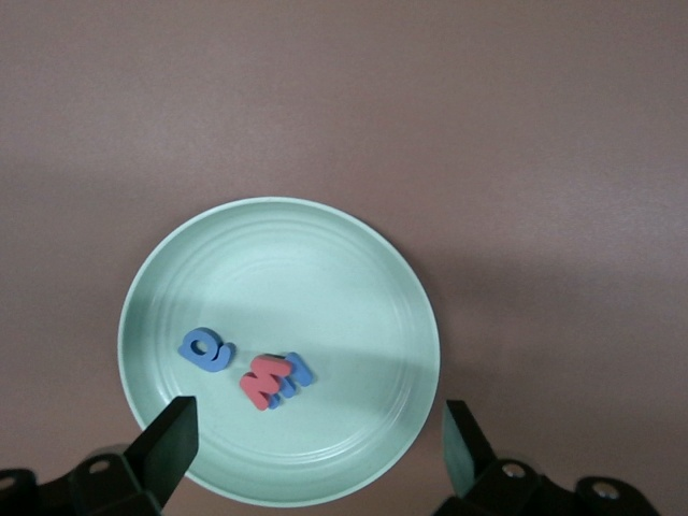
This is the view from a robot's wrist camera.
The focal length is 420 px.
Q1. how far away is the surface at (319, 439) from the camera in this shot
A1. 11.2 in

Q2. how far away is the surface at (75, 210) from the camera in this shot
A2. 10.7 in

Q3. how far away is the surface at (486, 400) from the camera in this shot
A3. 11.2 in

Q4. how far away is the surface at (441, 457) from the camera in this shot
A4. 11.5 in

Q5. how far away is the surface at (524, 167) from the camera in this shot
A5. 10.4 in

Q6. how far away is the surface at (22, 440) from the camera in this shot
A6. 11.6 in

